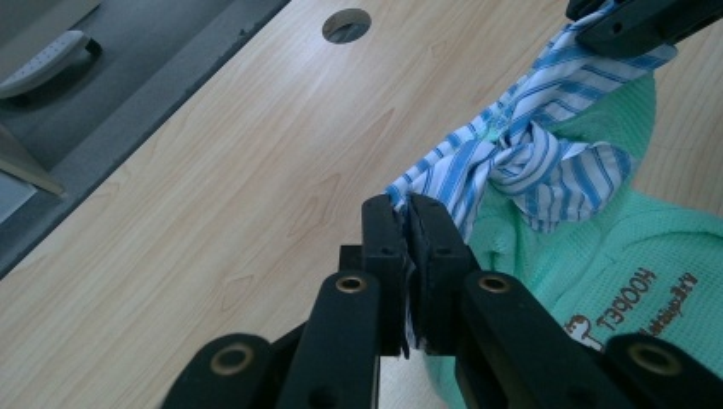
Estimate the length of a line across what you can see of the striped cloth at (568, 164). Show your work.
True span ≈ 4.9 cm
Endpoints: (503, 93), (604, 204)
Span in pixels = √((604 - 503)² + (204 - 93)²) = 150 px
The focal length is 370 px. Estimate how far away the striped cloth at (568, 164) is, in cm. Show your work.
Depth = focal length · true span / span in pixels = 370 · 4.9 / 150 = 12.1 cm
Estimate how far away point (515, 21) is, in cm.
31.7
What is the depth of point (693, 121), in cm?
24.6
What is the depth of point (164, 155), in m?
0.334
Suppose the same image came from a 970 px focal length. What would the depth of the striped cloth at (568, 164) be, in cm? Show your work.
Depth = focal length · true span / span in pixels = 970 · 4.9 / 150 = 31.7 cm
